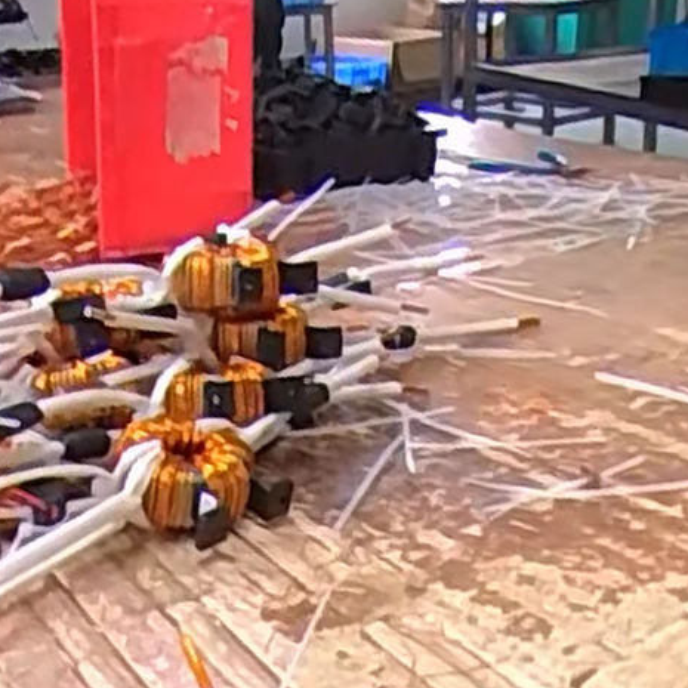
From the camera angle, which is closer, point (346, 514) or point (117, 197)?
point (346, 514)

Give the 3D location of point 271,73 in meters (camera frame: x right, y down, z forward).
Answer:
(-0.083, -0.310, 1.335)

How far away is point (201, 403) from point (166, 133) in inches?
19.50

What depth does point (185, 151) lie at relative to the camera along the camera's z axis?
1.077m

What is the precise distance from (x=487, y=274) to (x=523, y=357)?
18.1 cm

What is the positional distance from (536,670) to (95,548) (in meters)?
0.224

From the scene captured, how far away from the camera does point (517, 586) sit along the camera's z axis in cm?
54.2

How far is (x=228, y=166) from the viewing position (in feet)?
3.516

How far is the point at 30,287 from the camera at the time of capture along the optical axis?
2.049 ft

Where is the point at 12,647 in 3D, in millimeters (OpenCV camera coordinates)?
(-143, 131, 500)

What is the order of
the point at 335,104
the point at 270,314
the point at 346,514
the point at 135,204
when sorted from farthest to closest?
the point at 335,104, the point at 135,204, the point at 270,314, the point at 346,514

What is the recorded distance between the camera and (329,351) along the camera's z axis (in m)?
0.730

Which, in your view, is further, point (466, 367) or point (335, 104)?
point (335, 104)

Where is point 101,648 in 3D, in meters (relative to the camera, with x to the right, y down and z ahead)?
(-0.105, 0.132, 0.503)

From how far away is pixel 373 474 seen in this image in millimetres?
648

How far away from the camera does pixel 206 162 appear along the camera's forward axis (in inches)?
42.24

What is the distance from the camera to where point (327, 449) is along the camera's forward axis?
67.6cm

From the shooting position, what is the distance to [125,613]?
52.5 cm

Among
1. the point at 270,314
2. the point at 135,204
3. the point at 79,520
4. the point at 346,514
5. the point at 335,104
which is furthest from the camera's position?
the point at 335,104

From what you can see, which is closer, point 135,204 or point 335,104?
point 135,204

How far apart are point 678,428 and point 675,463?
0.050m

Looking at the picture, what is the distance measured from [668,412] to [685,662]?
0.254 m

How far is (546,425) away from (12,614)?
335mm
